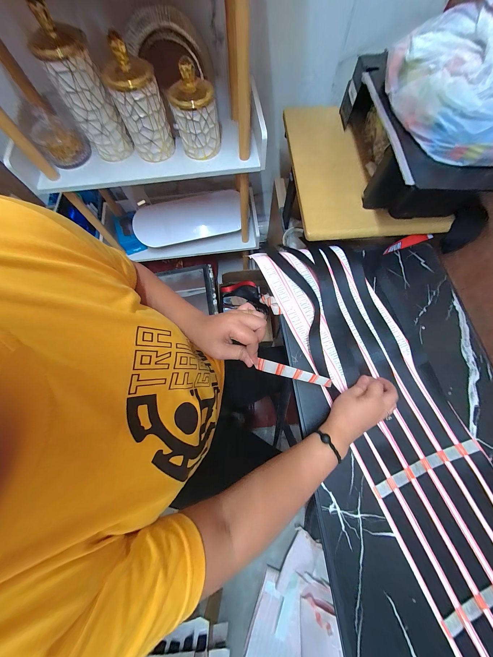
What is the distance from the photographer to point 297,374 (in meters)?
0.341

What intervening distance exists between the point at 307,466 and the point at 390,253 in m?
0.473

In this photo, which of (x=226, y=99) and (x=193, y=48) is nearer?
(x=193, y=48)

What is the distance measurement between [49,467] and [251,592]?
44.41 inches

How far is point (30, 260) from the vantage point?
0.163m

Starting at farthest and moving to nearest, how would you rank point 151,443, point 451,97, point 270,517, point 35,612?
1. point 451,97
2. point 270,517
3. point 151,443
4. point 35,612

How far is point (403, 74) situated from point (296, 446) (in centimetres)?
66.2

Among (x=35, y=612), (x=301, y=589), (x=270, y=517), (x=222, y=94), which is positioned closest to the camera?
(x=35, y=612)

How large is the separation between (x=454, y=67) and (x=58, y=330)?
66.4 centimetres

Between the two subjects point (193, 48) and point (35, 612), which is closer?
point (35, 612)

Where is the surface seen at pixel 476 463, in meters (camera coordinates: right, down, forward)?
(0.388, 0.228, 0.350)

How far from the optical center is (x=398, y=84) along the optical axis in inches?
14.78

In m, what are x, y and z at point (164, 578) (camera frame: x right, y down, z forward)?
(-0.078, 0.236, 0.196)

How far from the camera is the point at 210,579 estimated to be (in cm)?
23.2

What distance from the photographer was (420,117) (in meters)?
0.354

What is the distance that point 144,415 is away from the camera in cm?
23.2

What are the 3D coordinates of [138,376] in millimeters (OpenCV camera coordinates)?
(-119, 53, 229)

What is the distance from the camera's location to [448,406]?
1.262 feet

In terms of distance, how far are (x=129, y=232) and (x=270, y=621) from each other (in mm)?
1506

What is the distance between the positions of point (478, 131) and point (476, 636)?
0.725m

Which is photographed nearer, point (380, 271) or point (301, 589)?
point (380, 271)

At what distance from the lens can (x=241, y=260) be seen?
971mm

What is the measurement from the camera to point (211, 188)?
0.787 meters
